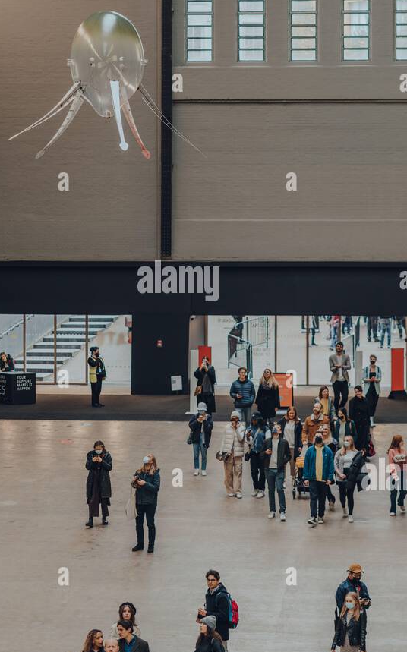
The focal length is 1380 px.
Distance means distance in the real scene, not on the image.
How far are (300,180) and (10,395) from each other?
30.3 feet

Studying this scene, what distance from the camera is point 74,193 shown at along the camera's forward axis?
3595 centimetres

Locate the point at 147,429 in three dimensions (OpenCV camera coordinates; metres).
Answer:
(-1.26, 2.35, 31.33)

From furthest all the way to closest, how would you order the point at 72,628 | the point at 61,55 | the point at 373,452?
the point at 61,55 → the point at 373,452 → the point at 72,628

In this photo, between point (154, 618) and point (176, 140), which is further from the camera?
point (176, 140)

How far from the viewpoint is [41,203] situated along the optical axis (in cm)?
3603

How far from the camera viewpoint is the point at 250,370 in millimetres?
37100

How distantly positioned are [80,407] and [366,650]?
1932 centimetres

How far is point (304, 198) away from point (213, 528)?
49.3 feet

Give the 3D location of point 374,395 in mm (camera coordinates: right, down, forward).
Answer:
(3669, 1497, 29753)

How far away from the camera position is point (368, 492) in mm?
25329

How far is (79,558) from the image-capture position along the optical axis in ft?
68.1

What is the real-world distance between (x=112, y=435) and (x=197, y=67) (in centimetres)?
1053

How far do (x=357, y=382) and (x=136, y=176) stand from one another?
7.78 metres

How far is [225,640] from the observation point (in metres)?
15.1

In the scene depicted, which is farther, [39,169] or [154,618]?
[39,169]

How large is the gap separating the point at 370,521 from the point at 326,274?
1342cm

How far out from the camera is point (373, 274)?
116ft

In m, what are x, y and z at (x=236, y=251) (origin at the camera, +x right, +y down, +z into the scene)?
(0.86, -1.94, 36.04)

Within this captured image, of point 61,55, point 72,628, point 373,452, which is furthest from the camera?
point 61,55

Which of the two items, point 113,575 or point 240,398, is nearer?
point 113,575

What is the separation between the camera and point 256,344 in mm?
37192

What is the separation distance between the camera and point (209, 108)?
35658 mm
